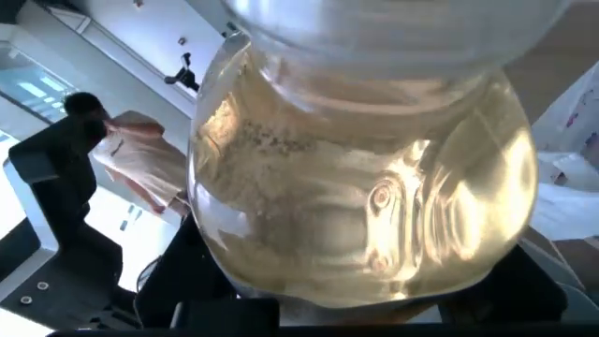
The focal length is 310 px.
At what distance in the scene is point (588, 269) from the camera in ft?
2.941

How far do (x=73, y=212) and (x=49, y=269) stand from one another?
6.1 centimetres

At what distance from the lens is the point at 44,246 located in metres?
0.265

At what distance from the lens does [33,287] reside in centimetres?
28.4

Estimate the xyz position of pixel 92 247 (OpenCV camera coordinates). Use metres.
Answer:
(-0.200, 0.080, 0.296)

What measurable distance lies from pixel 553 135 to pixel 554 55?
318 mm

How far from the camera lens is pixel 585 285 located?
0.906 metres

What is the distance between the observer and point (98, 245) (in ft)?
0.989

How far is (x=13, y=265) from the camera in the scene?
0.276 meters

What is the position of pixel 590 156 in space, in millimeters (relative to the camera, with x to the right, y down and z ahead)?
(489, -15, 503)

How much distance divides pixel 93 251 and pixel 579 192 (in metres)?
0.606

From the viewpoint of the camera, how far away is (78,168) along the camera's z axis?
25.6cm

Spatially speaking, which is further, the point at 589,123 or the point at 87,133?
the point at 589,123

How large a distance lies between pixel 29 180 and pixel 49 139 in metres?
0.033

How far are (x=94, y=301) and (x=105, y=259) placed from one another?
4.5cm

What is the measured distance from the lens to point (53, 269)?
281 mm

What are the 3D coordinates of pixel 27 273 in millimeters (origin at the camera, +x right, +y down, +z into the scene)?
(-247, 99, 278)

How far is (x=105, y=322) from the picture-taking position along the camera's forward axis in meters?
0.323

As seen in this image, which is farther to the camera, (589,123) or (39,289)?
(589,123)
